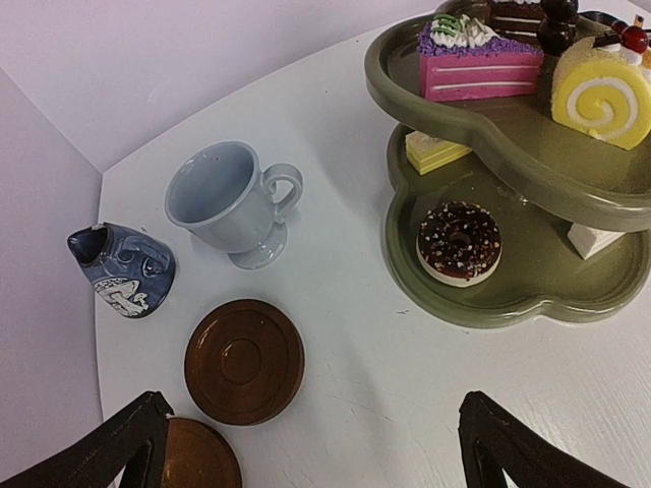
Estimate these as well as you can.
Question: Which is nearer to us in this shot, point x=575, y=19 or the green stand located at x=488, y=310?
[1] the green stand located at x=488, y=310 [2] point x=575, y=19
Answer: 2

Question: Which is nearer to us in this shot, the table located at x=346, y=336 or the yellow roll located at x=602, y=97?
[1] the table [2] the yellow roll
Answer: 2

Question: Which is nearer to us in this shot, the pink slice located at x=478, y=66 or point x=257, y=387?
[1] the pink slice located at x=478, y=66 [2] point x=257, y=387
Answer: 1

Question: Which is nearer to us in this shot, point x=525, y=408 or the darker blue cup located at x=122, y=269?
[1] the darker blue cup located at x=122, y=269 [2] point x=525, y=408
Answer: 2

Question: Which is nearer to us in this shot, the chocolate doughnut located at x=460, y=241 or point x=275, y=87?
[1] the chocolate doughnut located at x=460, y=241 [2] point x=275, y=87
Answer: 1

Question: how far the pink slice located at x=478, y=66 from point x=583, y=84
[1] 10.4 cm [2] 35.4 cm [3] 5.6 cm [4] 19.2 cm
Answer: 3

